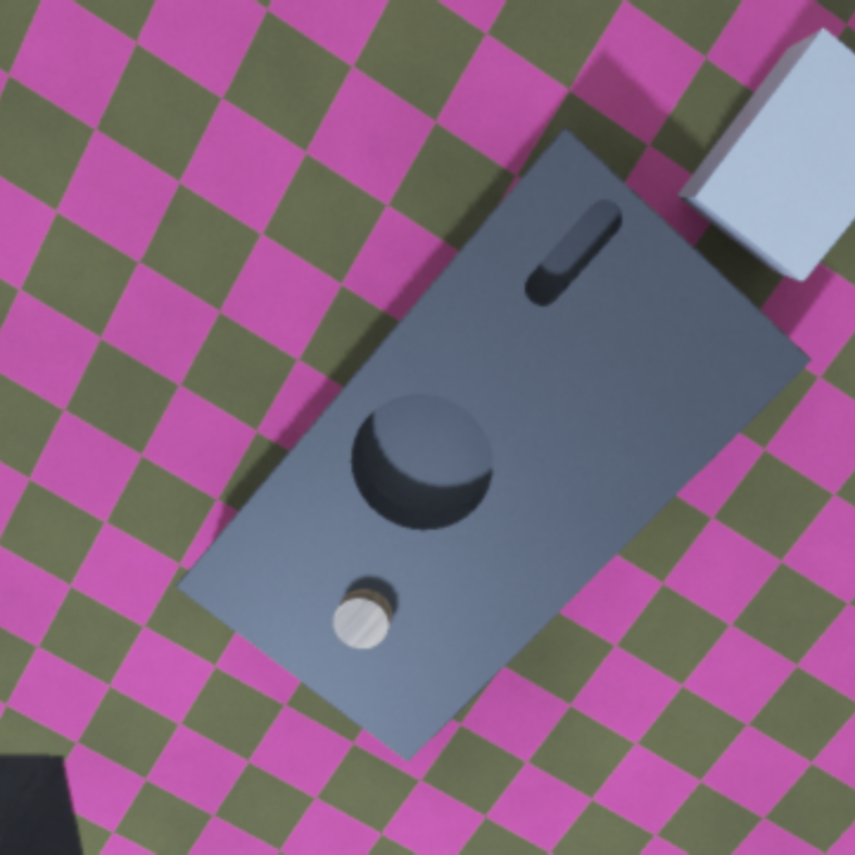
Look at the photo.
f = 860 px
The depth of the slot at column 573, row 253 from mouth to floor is 0.4 inches.
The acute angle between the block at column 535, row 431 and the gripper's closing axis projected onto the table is 48°.
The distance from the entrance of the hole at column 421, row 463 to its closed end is 0.5 inches.
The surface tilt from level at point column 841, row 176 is 0°.
